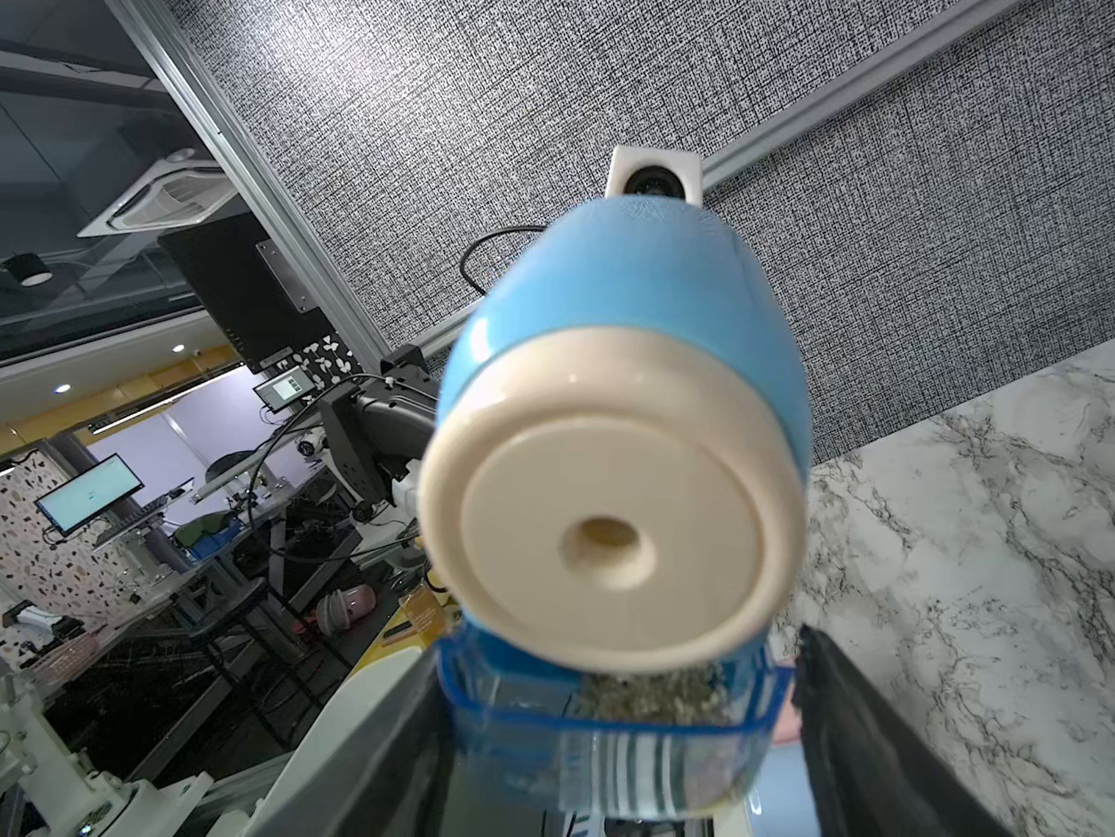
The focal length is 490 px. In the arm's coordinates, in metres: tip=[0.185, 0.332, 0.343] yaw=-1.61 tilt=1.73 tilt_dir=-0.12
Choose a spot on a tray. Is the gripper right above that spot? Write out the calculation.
Tray: at (609, 749)
Going straight down, the gripper lands: below the image
Error right in the image ≈ -0.003 m
Error up in the image ≈ -0.016 m (measured parallel to the ground, though from here the point appears above the landing spot)
Image right, in the arm's axes = (cos(yaw), sin(yaw)) = (cos(-1.61), sin(-1.61)) = (-0.039, -0.999)
Image up, in the arm's axes = (-sin(yaw), cos(yaw)) = (0.999, -0.039)
Move = error right × image right + error up × image up = -0.003 × (-0.039, -0.999) + (-0.016) × (0.999, -0.039) = (-0.016, 0.004) m
New position = tip + move = (0.185, 0.332) + (-0.016, 0.004) = (0.169, 0.336) m
Length of the move = √((-0.016)² + 0.004²) = 0.016 m
Lined up (within 0.02 m)? 0.016 < 0.02, so yes
